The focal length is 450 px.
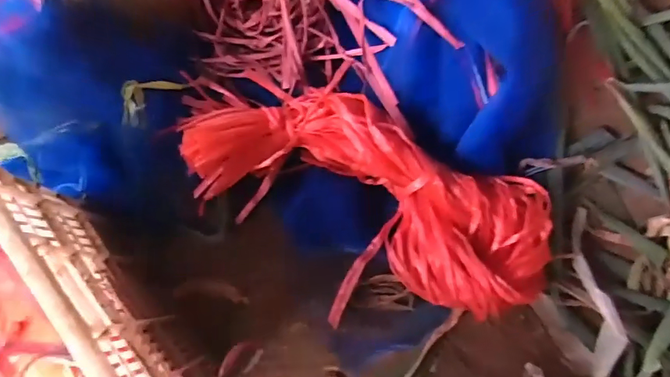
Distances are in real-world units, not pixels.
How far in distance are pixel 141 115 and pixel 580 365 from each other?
752 millimetres

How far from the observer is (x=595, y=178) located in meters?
0.718

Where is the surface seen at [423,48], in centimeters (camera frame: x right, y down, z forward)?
(12.6, -19.8, 64.1)

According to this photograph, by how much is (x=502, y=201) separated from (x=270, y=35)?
44.0 centimetres

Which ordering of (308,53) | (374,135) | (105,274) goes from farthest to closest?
(308,53)
(374,135)
(105,274)

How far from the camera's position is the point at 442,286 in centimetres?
62.4

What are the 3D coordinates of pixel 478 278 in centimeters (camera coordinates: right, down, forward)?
(19.3, 12.1, 60.7)

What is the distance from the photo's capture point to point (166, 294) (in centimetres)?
62.8

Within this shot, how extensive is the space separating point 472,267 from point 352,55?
350 millimetres

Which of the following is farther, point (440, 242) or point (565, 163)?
point (565, 163)

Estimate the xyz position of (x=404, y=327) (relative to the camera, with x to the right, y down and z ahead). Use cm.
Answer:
(10.4, 20.8, 67.5)

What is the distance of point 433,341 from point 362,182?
9.97 inches

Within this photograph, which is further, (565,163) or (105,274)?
(565,163)

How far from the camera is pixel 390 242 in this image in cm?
65.3

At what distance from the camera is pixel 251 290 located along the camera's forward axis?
0.668 meters

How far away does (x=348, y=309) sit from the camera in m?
0.667

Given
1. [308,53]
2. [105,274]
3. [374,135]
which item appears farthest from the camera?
[308,53]

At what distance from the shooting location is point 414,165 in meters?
0.624

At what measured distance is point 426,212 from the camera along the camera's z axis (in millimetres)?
642

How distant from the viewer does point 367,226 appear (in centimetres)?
68.6

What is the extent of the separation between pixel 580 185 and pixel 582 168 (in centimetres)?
2.8

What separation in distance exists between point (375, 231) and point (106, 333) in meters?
0.385

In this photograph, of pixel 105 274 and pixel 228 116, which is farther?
pixel 228 116
